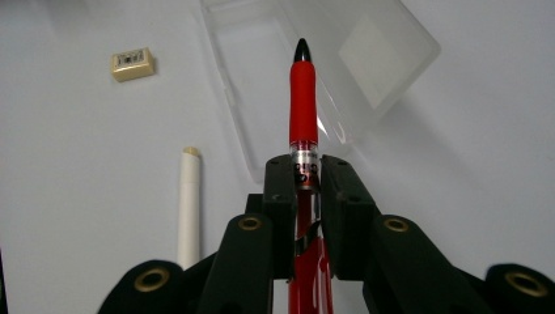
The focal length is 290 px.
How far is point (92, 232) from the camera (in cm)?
18.3
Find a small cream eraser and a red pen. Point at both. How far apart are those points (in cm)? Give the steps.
Small cream eraser: pixel (131, 62), depth ≈ 24.0 cm
Red pen: pixel (309, 284), depth ≈ 8.1 cm
Offset in the image plane ≈ 17.7 cm
Depth offset = 24.0 − 8.1 = 15.9 cm
Straight-line distance = √(offset in the image plane² + depth offset²) = √(17.7² + 15.9²) = 23.8 cm
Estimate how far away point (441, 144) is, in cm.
20.1
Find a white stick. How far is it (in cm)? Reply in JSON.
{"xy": [190, 181], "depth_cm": 19.0}
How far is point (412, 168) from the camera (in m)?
0.193
